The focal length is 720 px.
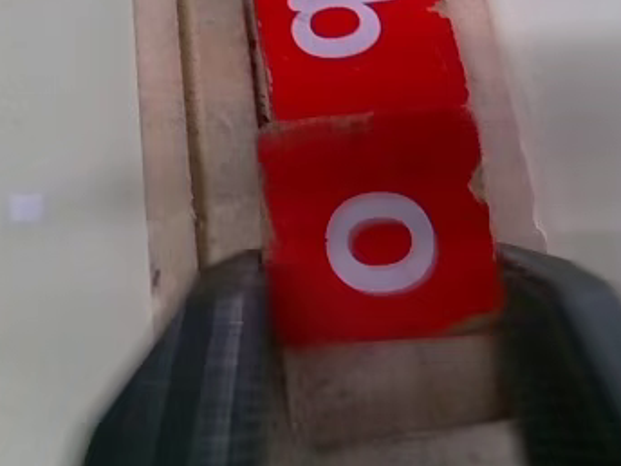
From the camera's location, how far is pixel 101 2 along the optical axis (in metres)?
0.127

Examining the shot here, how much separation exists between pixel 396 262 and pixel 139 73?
5.8 centimetres

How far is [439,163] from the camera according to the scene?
97 mm

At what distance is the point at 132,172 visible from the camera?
118 mm

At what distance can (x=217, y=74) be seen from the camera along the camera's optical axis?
11.8 cm

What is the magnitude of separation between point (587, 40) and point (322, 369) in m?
0.080

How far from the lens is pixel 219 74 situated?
0.118 m

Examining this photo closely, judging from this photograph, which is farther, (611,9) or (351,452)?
(611,9)

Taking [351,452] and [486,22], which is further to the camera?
[486,22]

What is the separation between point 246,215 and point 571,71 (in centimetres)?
6.4

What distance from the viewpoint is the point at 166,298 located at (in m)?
0.110

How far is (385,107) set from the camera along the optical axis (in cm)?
10.8

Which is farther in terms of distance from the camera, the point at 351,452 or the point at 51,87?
the point at 51,87

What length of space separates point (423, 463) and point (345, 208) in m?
0.038

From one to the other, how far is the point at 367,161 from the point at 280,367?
30 mm

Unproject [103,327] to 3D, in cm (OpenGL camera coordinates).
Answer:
(-3.2, -1.5, -11.1)

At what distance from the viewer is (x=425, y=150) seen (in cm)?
9.7

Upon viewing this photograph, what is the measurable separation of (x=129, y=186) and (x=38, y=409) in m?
0.037

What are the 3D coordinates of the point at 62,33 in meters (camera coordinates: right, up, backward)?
(-0.044, 0.035, -0.125)

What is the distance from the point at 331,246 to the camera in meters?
0.095

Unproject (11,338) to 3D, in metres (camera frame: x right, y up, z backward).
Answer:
(-0.047, -0.016, -0.111)
